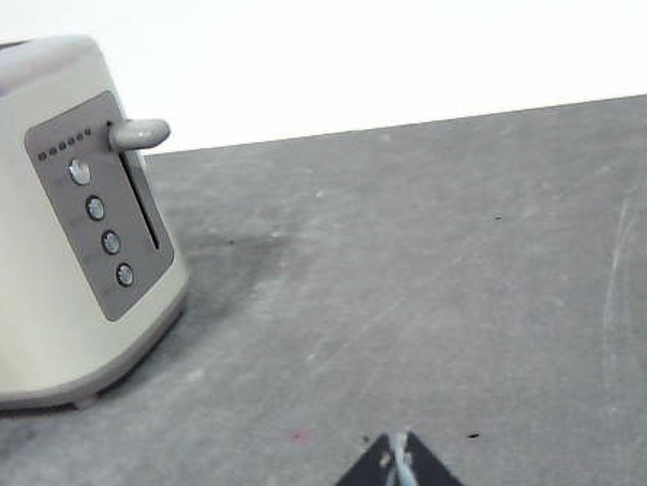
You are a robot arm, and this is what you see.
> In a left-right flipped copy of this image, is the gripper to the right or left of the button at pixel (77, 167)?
left
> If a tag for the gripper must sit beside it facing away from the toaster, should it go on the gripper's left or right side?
right
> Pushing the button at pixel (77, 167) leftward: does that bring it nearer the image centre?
no
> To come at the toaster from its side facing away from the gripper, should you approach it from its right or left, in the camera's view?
left
